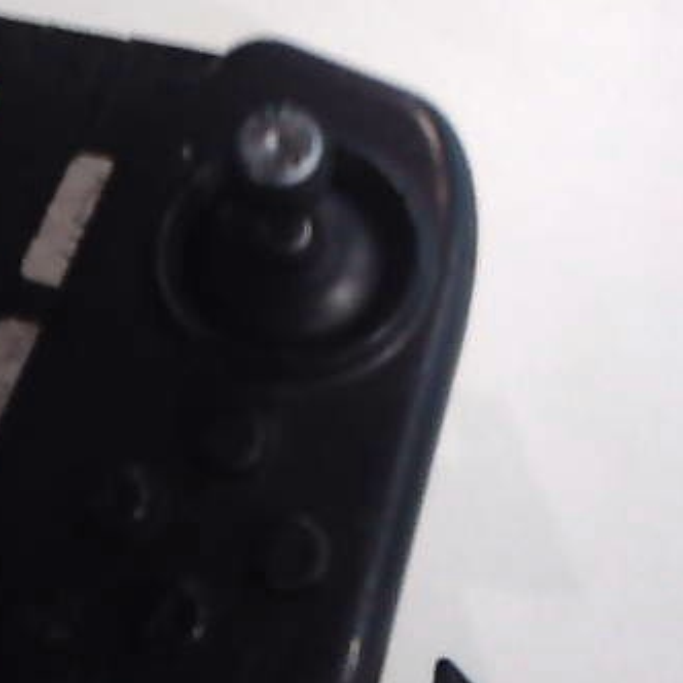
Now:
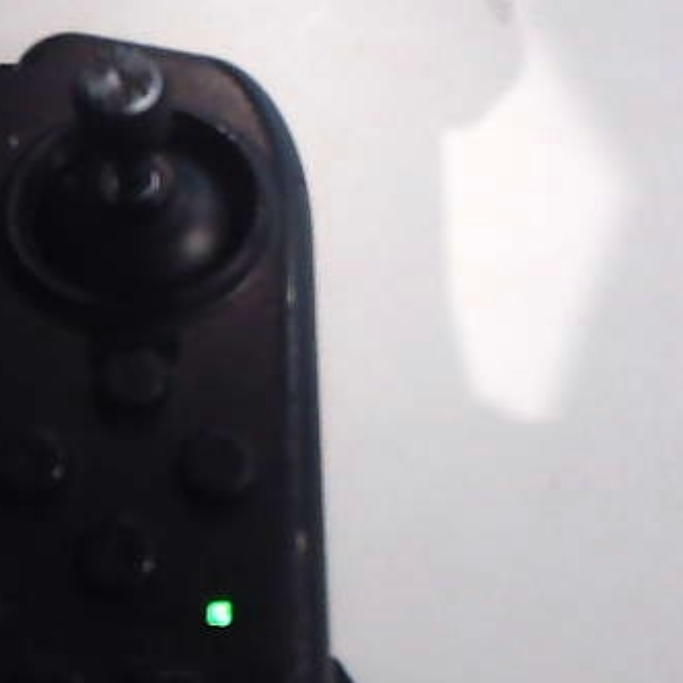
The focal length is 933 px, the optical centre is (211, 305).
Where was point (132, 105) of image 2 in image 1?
moved
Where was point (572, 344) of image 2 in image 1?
out of view
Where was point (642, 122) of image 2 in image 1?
out of view
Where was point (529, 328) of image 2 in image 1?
out of view
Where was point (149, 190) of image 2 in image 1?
moved
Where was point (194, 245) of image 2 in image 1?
moved
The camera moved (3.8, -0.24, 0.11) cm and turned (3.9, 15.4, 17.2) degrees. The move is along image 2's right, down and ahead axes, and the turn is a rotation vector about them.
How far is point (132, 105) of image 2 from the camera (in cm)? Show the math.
Match in image 1: it moved, so can't triangulate
Estimated depth ~ 8.8 cm
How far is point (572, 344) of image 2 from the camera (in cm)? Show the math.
Match in image 1: out of view, so can't triangulate
Estimated depth ~ 13.8 cm
